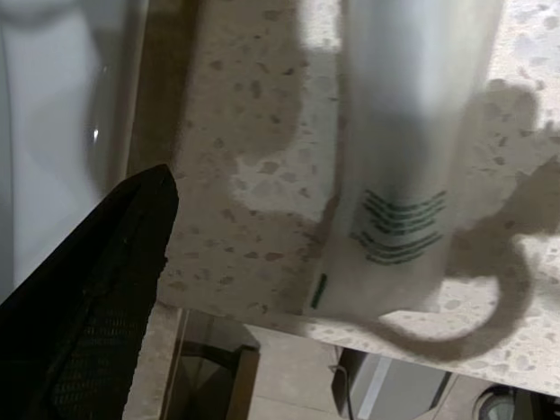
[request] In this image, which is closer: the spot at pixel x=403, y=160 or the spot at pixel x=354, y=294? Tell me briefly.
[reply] I'd say the spot at pixel x=403, y=160.
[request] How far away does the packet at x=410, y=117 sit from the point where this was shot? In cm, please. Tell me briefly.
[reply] Estimated at 12.0 centimeters.
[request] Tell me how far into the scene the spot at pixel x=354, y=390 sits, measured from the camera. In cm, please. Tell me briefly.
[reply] Its depth is about 104.2 centimeters.
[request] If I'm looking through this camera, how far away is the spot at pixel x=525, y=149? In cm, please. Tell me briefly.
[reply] Roughly 13.6 centimeters.
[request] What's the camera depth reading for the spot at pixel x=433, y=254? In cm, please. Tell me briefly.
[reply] Depth: 14.2 centimeters.
